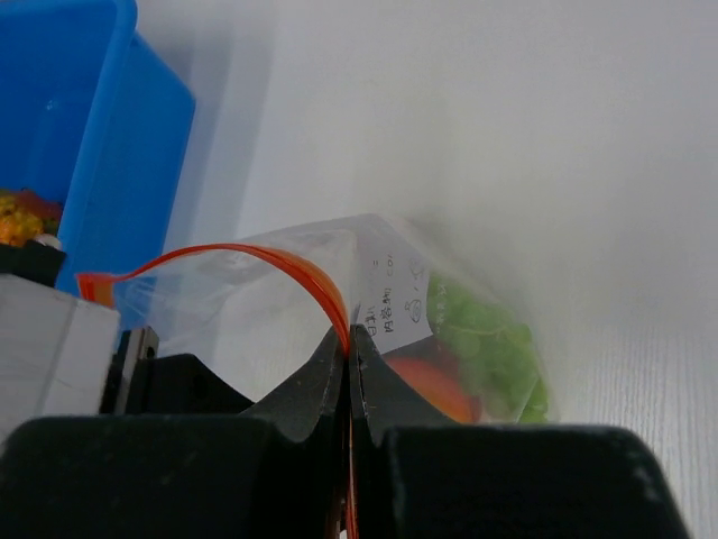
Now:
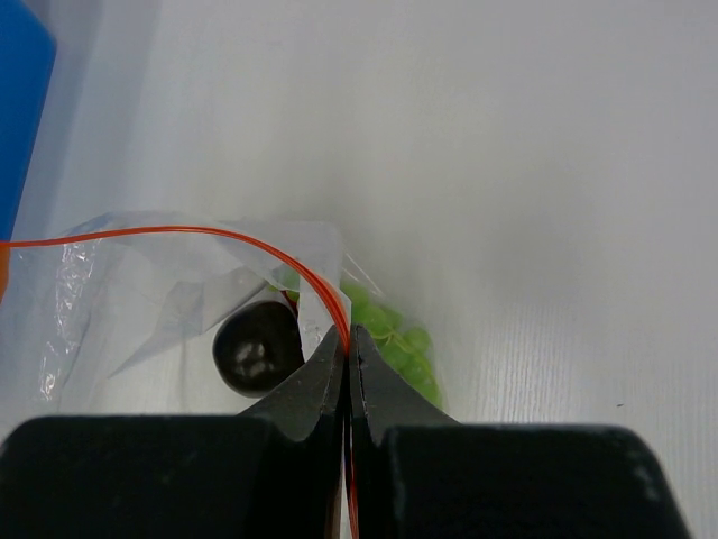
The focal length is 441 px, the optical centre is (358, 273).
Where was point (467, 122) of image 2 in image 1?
[548, 133]
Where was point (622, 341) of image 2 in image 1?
out of view
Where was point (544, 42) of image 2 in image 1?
[626, 49]
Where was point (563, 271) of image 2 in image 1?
[654, 270]
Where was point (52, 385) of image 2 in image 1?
hidden
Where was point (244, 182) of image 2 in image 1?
[344, 201]
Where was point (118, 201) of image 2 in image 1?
[241, 223]
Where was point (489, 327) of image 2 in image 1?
[576, 326]
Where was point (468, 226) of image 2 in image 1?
[552, 230]
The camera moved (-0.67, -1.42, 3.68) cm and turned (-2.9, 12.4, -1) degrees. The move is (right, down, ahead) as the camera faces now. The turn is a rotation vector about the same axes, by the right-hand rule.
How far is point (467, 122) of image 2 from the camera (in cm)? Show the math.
Same point in image 1: (548, 133)
Lens distortion: small
With the camera's turn undone = (548, 133) rotated by (2.9, -12.4, 1) degrees = (448, 121)
Shift in x = 448 − 467 = -19 px
Pixels from centre = 448 − 358 = 90 px
Depth = (focal length × move right − pixels from centre × move ahead) ÷ shift = (441 × (-0.67) − 90 × 3.68) ÷ (-19) = (-295.47 − 331.2) ÷ (-19) = -626.67 ÷ (-19) = 33.0 cm
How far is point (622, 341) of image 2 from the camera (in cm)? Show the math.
Same point in image 1: out of view, so can't triangulate
Depth by eye ≈ 30.0 cm
